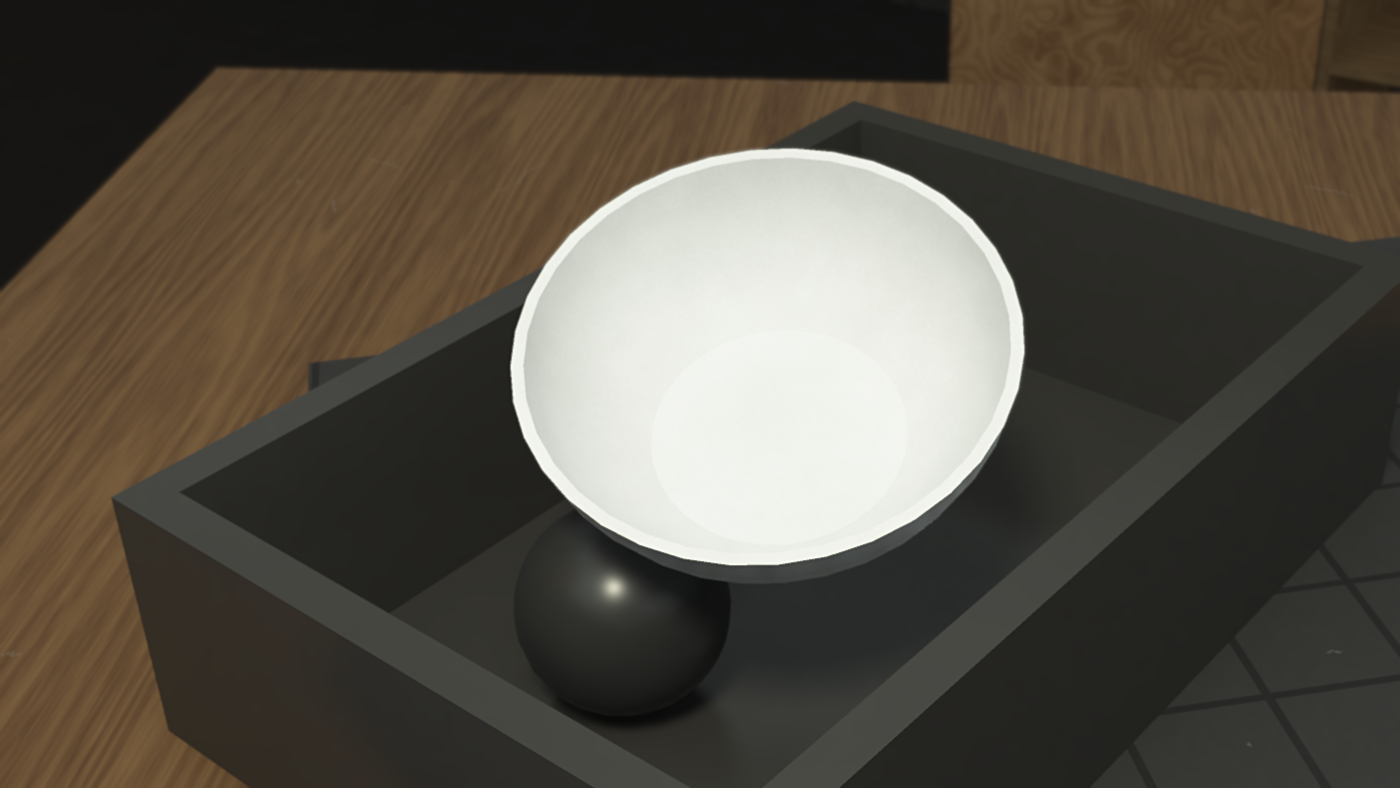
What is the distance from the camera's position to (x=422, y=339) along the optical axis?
1.721ft

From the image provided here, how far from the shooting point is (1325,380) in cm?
50.9

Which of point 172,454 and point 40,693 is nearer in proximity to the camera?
point 40,693

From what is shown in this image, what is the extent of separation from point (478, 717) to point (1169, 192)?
0.980 ft

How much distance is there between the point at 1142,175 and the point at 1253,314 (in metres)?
0.208

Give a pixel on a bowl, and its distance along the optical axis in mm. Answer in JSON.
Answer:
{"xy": [768, 364], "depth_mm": 506}

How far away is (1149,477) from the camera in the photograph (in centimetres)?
45.4

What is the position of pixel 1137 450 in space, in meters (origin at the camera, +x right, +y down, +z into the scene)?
(0.136, 0.018, 0.593)

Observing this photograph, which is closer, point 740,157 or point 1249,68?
point 740,157

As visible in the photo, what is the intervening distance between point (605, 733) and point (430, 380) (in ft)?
0.353

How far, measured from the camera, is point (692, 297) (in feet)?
1.670

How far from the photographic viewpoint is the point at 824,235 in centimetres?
50.4

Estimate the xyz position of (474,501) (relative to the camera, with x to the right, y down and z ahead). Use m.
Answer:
(-0.065, 0.031, 0.551)

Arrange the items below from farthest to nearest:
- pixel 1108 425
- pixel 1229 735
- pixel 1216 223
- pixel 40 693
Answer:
pixel 1108 425, pixel 1216 223, pixel 40 693, pixel 1229 735

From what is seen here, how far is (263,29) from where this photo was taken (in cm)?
318.4

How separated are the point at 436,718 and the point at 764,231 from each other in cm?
16.9

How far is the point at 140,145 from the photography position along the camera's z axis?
279.4 cm

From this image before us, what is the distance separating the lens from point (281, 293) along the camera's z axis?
2.334 ft
